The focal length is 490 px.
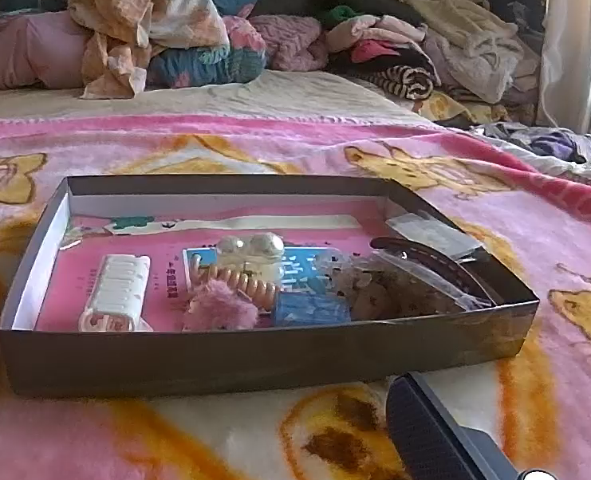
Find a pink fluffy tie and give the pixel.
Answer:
[222,310]

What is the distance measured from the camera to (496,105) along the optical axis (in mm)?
1731

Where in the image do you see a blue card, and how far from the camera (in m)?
[305,297], 0.276 m

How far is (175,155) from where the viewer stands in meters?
0.587

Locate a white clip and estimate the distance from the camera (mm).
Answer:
[116,290], 230 mm

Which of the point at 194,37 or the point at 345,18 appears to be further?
the point at 345,18

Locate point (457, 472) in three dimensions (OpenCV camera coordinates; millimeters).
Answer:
(32, 42, 81)

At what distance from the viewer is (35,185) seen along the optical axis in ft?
1.485

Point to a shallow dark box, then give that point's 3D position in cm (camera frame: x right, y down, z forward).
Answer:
[265, 352], at (-1.3, 5.2, 22.5)

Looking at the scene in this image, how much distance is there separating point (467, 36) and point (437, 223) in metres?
1.614

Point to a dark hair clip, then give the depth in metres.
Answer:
(433, 258), 0.302 metres

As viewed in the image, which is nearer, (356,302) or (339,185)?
(356,302)

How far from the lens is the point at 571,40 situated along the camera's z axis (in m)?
1.612

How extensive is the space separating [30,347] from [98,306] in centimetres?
3.8

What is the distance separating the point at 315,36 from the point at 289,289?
1.643 m

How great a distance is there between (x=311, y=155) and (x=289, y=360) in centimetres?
44.3

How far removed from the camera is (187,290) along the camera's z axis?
1.024 feet

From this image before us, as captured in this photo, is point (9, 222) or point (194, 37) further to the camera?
point (194, 37)

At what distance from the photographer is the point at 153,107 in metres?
0.948

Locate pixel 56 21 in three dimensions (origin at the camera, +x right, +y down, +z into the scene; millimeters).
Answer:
(-604, -589, 1096)

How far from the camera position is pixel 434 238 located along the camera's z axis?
35.1 centimetres

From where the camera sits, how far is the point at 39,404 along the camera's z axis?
0.656ft
